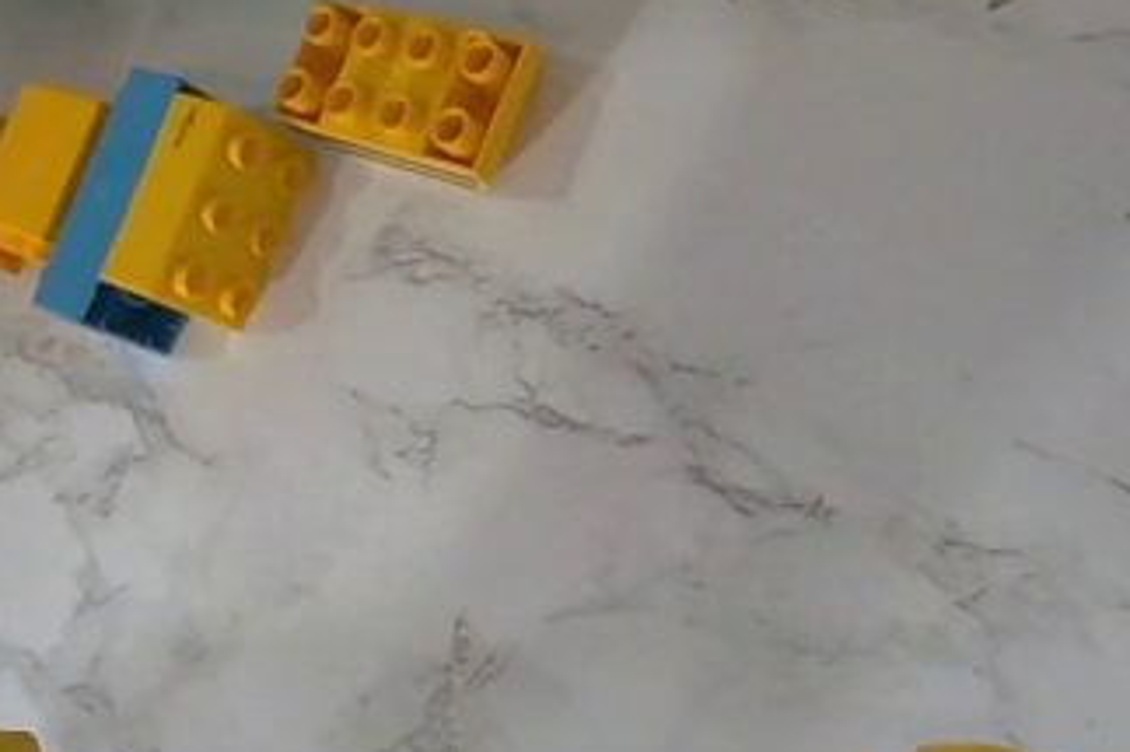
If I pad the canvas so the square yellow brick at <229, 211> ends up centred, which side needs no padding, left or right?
right

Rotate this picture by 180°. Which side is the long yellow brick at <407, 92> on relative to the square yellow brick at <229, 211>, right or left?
left

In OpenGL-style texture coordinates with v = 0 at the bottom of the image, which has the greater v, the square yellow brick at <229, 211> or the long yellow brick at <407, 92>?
the long yellow brick

